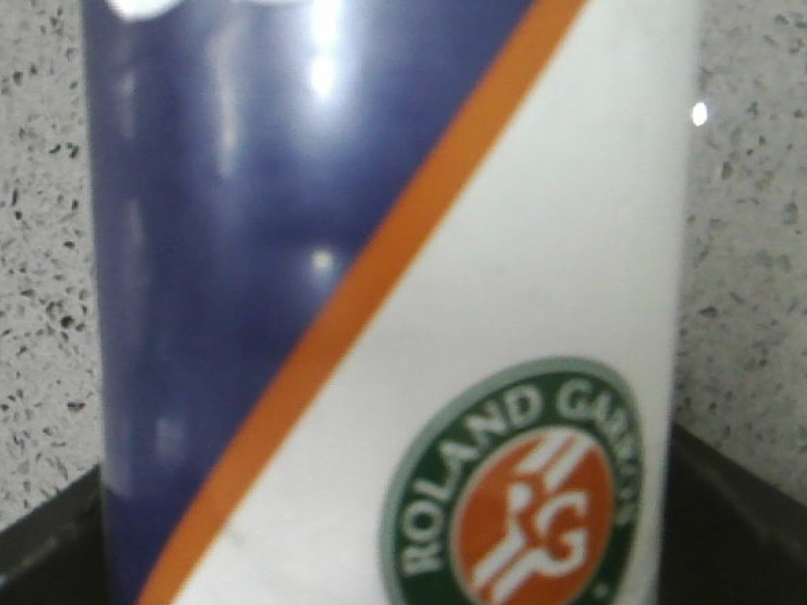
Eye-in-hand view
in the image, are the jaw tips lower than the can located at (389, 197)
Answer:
Yes.
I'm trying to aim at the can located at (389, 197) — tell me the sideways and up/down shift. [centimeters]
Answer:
Approximately 0cm left and 6cm up.
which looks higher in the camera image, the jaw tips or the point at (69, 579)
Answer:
The jaw tips are higher in the camera image.
